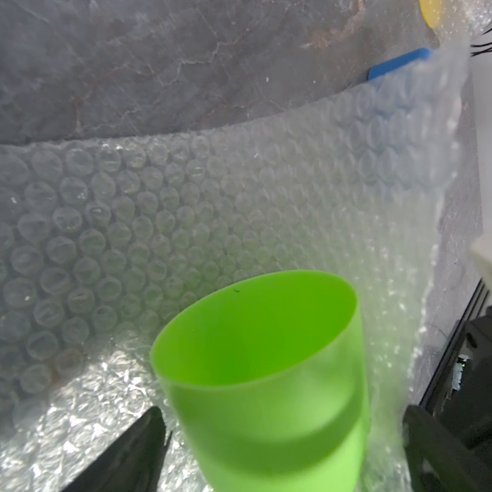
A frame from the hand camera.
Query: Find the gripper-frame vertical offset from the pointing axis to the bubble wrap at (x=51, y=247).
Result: Up 4.4 centimeters
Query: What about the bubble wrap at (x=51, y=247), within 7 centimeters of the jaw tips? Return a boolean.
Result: False
